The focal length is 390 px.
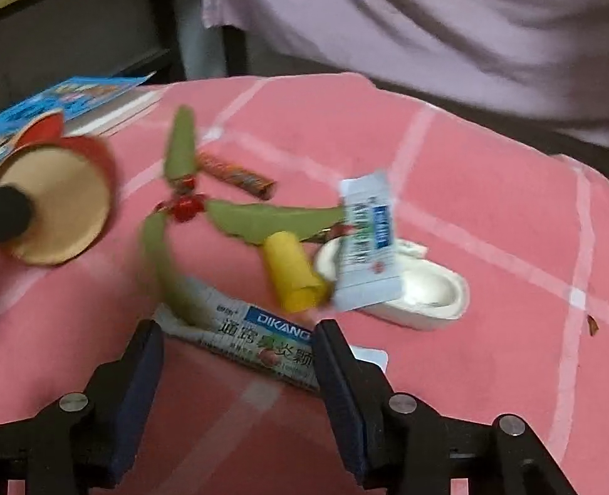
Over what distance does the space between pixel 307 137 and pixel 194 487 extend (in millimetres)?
169

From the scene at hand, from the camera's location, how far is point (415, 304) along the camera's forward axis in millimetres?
128

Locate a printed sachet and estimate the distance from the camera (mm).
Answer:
(267, 344), 116 mm

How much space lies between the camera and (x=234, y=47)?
104.2 cm

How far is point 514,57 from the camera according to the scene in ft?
2.217

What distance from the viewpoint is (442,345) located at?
0.425ft

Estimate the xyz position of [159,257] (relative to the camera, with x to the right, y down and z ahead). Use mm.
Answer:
(-56, 4, 141)

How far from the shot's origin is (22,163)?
109 mm

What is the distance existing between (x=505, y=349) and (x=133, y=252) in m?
0.152

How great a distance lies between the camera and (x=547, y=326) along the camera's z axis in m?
0.135

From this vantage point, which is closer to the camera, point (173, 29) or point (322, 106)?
point (322, 106)

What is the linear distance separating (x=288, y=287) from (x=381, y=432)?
0.067 m

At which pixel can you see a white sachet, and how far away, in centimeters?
(368, 244), 13.9 centimeters

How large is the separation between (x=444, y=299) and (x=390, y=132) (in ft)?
0.337

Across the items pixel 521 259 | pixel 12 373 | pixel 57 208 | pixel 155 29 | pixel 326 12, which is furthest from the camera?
pixel 155 29

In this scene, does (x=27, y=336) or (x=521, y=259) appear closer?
(x=27, y=336)

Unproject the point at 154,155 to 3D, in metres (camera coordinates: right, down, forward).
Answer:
(-0.080, -0.050, 0.192)

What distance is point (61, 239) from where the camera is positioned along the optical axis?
13.2 centimetres

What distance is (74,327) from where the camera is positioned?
120mm

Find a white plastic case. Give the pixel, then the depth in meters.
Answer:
(424, 294), 0.132 meters

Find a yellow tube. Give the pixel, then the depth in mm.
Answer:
(292, 279), 132 mm

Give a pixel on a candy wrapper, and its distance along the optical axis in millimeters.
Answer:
[236,175], 175 millimeters
